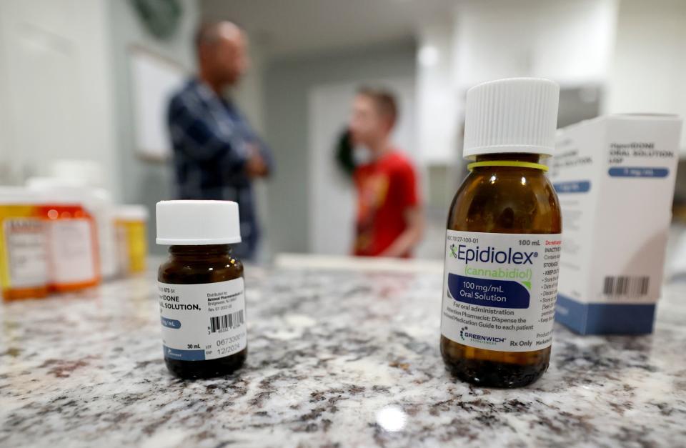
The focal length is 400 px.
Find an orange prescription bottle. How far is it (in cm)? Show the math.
Location: (71, 246)
Opposite edges: (63, 198), (78, 289)
Size in pixels = √((78 - 63)² + (289 - 198)²) = 92 px
Real size ≈ 6.5 cm
Distance = focal length × real size / size in pixels = 400 × 6.5 / 92 = 28.3 cm
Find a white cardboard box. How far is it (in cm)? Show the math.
Location: (614, 220)
Opposite edges: (603, 331), (624, 115)
Size in pixels = √((624 - 603)² + (331 - 115)²) = 217 px
Real size ≈ 10.7 cm
Distance = focal length × real size / size in pixels = 400 × 10.7 / 217 = 19.7 cm
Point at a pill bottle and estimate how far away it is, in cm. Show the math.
Location: (502, 239)
Opposite edges: (494, 384), (515, 80)
Size in pixels = √((515 - 494)² + (384 - 80)²) = 305 px
Real size ≈ 11.4 cm
Distance = focal length × real size / size in pixels = 400 × 11.4 / 305 = 15.0 cm
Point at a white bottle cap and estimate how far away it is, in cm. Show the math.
Location: (511, 117)
Opposite edges: (464, 128), (557, 105)
Size in pixels = √((557 - 464)² + (128 - 105)²) = 96 px
Real size ≈ 3.5 cm
Distance = focal length × real size / size in pixels = 400 × 3.5 / 96 = 14.6 cm
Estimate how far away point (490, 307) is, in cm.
14.7
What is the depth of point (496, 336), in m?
0.15
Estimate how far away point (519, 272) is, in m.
0.14
